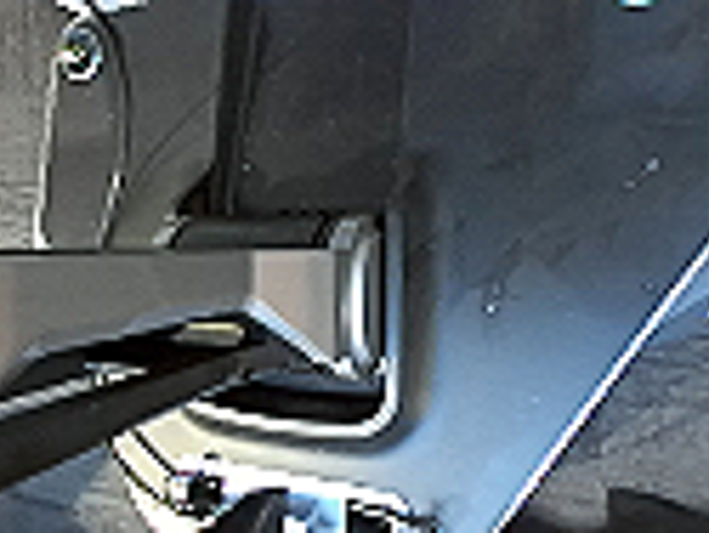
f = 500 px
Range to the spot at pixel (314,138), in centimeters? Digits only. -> 48.3
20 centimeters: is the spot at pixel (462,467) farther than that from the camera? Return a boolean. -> true
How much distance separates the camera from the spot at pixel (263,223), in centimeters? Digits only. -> 38.0
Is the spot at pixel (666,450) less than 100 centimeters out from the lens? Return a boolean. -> true
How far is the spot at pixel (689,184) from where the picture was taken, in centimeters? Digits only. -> 34.3
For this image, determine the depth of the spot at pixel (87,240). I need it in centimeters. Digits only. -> 53.6
